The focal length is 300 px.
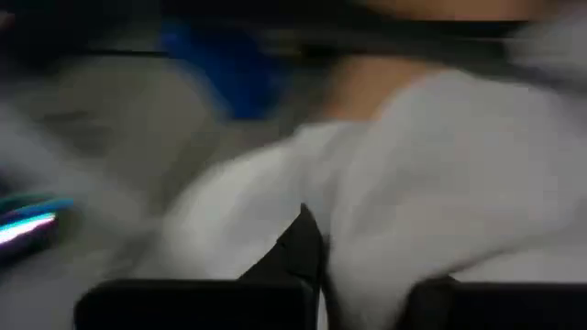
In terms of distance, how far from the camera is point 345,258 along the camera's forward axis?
2.99 inches

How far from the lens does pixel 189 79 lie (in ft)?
6.898

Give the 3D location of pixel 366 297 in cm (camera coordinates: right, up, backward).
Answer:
(1.5, -2.7, -6.3)

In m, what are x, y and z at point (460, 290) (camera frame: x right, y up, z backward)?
(0.019, -0.014, -0.034)

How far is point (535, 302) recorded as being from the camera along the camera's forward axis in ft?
0.112

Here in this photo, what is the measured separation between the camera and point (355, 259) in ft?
0.231

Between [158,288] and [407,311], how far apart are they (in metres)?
0.036

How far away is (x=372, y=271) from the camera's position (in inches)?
2.45

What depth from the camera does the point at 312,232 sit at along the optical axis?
81mm

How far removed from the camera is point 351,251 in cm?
7.4

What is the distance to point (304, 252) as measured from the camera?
0.227ft

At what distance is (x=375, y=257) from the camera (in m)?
0.067

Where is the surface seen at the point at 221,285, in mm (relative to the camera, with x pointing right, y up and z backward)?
(-9, -14, -35)
